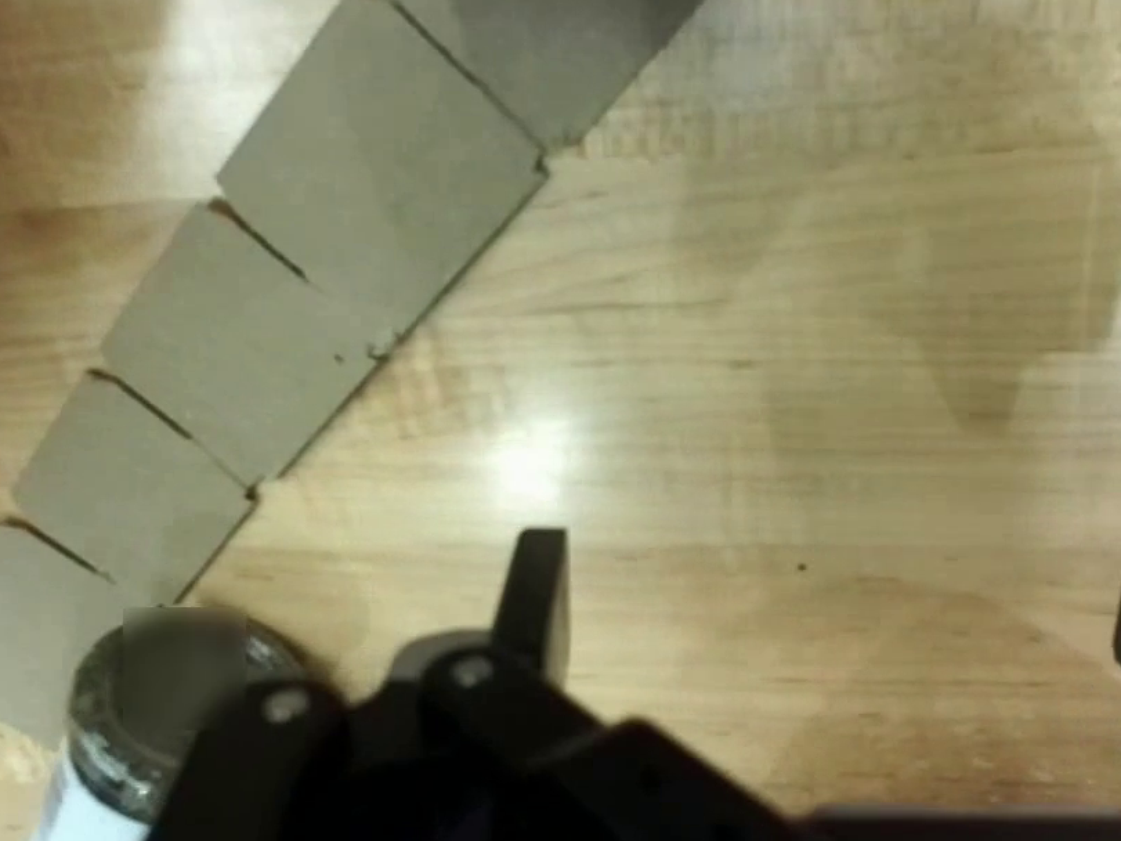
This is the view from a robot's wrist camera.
For the cardboard strip at (x=127, y=495), the width is 4.4 cm.
The jar at (x=190, y=654) is at a depth of 22.4 cm.
The picture puts the cardboard strip at (x=127, y=495) at a depth of 22.8 cm.
